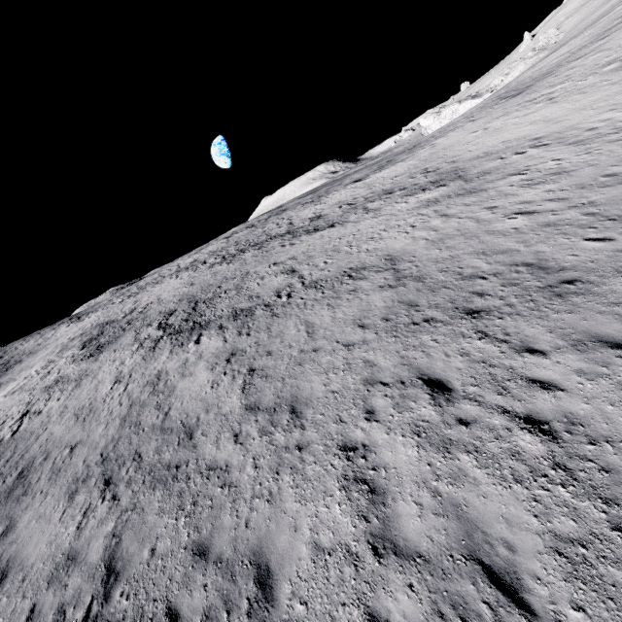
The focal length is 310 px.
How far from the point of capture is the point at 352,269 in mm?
16703

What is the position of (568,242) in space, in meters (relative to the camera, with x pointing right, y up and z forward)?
(8.92, 2.38, 10.80)

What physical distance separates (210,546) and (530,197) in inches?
708

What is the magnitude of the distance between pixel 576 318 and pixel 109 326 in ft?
127

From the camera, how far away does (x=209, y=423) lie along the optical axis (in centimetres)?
1074

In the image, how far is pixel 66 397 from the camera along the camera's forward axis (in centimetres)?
1852

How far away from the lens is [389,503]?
630 cm

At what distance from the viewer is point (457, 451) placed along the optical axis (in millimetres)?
6637

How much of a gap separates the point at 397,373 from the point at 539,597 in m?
5.23

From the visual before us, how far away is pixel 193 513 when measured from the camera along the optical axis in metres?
7.92

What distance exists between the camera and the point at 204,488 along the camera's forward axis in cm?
845

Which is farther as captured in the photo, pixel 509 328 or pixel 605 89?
pixel 605 89

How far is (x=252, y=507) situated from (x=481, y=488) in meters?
5.07

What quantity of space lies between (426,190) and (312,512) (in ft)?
71.6

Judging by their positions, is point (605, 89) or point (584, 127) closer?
point (584, 127)

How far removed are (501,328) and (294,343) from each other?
24.1 ft

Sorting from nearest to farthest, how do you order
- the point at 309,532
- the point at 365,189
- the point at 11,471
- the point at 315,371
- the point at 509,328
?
the point at 309,532 → the point at 509,328 → the point at 315,371 → the point at 11,471 → the point at 365,189

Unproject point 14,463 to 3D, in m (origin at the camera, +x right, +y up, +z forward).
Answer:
(-13.36, -6.84, 13.99)

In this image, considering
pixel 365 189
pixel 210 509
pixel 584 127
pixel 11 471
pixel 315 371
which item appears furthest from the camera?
pixel 365 189

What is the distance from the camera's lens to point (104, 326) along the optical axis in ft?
118

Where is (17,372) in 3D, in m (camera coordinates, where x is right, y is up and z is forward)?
(-37.16, -7.80, 39.31)

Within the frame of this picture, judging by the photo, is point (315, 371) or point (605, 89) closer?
point (315, 371)

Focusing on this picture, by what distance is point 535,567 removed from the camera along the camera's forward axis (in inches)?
188
